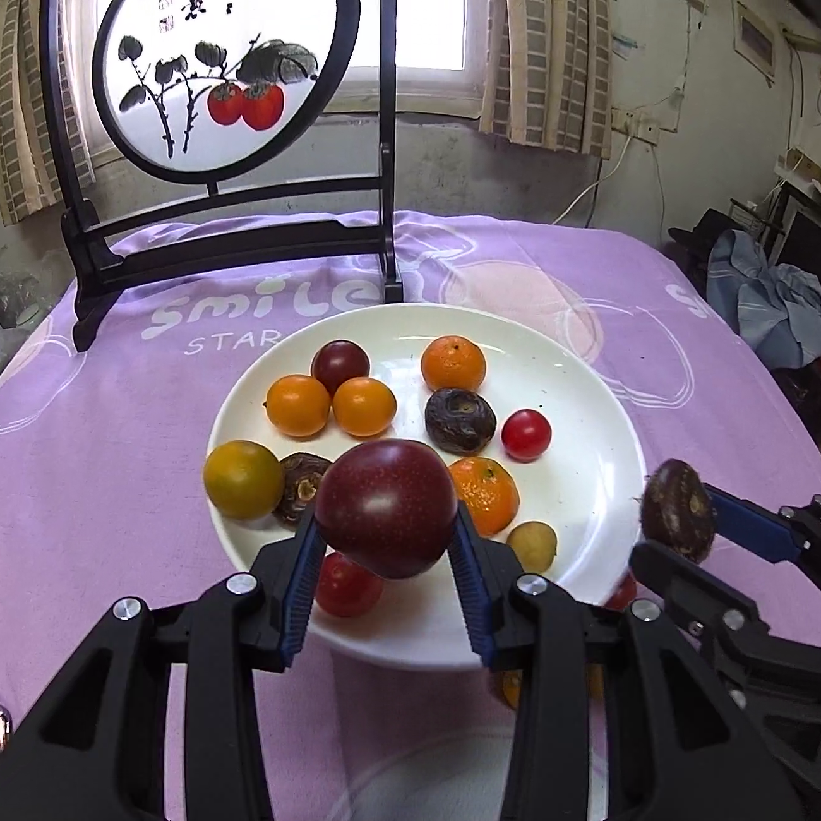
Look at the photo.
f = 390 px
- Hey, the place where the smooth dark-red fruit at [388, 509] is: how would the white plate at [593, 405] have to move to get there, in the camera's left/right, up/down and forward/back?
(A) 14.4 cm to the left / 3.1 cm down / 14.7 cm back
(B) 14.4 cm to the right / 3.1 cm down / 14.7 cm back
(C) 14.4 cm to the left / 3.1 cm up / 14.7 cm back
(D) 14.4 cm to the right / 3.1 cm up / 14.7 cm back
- (A)
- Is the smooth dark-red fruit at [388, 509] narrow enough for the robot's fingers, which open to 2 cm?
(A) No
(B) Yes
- (A)
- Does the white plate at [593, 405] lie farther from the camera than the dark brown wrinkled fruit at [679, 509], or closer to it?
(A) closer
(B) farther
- (B)
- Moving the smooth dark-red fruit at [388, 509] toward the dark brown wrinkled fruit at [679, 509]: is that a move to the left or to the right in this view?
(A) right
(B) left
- (A)
